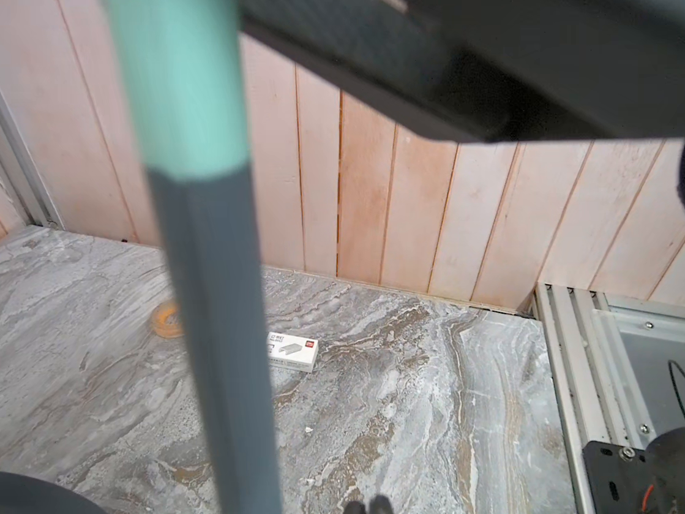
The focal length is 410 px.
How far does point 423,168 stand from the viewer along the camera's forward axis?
492 mm

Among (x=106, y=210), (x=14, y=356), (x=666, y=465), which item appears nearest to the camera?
(x=666, y=465)

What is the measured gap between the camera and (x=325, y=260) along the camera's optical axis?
23.46 inches

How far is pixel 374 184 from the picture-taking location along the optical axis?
518 millimetres

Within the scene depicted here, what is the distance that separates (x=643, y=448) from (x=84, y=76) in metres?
0.712

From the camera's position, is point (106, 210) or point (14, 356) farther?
point (106, 210)

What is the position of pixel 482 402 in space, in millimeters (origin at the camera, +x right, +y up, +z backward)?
(143, -140, -403)

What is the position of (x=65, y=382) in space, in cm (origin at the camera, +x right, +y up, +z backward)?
(-26.7, -11.5, -41.5)

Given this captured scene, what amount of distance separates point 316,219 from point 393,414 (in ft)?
0.884

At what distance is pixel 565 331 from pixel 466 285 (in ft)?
0.459

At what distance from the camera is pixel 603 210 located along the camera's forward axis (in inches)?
18.35

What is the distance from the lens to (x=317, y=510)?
327mm

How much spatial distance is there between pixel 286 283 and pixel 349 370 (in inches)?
5.83

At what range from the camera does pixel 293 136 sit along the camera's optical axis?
509mm

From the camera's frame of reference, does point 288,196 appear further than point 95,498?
Yes

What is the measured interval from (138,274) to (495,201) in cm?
44.9

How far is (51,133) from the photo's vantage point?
569 millimetres

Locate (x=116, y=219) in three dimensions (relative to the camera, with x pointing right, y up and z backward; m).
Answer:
(-0.328, 0.049, -0.634)

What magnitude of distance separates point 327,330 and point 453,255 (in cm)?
20.0

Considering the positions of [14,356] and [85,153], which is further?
[85,153]

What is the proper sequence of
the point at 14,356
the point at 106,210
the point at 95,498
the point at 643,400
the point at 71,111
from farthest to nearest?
the point at 106,210 → the point at 71,111 → the point at 14,356 → the point at 643,400 → the point at 95,498

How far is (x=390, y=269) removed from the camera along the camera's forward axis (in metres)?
0.580

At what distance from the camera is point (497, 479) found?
34.5cm
